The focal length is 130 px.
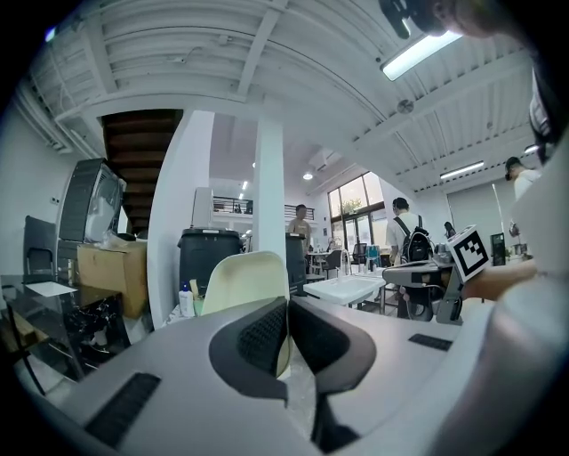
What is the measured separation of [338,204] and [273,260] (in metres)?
7.227

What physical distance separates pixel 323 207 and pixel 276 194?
6.111 m

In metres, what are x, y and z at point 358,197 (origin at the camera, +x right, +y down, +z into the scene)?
(3.490, -1.561, 5.917)

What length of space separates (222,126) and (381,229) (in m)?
6.785

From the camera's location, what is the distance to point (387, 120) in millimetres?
1356

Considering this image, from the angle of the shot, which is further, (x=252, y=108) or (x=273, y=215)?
(x=252, y=108)

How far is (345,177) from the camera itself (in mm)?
6179

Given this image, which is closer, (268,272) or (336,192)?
(268,272)

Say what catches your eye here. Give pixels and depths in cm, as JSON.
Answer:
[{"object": "chair", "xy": [245, 280], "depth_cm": 14.0}]

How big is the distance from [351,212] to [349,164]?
2.254 meters

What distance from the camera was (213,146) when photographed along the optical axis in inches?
145.09

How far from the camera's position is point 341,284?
3.966 ft

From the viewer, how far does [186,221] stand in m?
1.574

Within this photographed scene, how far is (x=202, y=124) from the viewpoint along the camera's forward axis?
154.7 cm

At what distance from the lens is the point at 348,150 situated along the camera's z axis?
202.4cm

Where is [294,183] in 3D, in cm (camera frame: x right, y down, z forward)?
(42.0, -222.2, 631.2)

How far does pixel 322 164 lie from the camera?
5373mm
